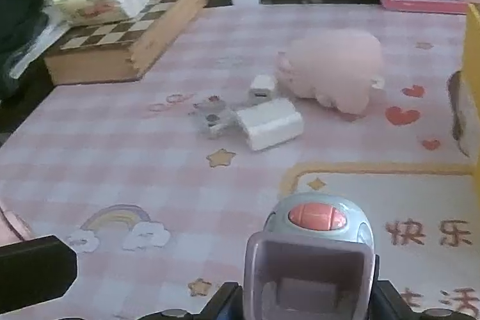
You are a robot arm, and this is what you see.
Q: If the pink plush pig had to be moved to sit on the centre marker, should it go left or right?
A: left
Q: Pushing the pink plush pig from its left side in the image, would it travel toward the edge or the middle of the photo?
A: the edge
